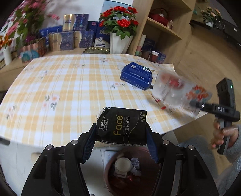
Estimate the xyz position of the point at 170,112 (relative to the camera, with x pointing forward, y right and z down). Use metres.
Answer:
(0.332, 0.202, 0.051)

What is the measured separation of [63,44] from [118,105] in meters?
0.719

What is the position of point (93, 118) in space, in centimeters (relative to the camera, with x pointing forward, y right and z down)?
(23.9, -7.1, 5.0)

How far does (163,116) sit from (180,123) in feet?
0.284

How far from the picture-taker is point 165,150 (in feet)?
0.210

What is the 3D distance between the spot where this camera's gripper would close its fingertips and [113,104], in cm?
16.3

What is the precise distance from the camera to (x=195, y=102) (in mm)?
177

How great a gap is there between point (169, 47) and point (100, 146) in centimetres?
101.6

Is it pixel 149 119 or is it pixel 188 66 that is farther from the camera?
pixel 188 66

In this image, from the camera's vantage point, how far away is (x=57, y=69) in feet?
1.141

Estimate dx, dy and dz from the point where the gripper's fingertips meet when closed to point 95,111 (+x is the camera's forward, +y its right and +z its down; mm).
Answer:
(125, -69, -2)

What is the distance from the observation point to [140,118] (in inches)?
4.45

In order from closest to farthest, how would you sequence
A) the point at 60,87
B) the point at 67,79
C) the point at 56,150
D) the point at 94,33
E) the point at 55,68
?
the point at 56,150 → the point at 60,87 → the point at 67,79 → the point at 55,68 → the point at 94,33

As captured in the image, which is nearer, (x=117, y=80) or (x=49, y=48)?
(x=117, y=80)

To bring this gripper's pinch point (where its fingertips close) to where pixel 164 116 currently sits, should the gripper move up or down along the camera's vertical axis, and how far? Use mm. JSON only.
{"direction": "down", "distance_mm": 25}

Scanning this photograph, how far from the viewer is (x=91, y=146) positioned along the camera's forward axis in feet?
0.285

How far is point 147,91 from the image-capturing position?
387mm

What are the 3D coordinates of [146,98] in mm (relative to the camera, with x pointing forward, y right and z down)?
(357, 106, -8)

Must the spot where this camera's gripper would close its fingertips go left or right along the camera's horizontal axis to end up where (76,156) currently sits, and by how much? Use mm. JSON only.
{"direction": "left", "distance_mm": 35}

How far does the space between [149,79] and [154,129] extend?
224 millimetres

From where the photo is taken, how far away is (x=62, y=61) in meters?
0.408

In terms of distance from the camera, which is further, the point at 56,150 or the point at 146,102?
the point at 146,102

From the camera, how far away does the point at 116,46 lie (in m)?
0.603

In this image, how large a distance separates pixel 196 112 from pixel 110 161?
33.2 centimetres

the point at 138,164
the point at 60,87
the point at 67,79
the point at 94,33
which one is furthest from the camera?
the point at 94,33

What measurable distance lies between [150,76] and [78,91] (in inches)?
12.72

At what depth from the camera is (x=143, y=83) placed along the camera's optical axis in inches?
14.00
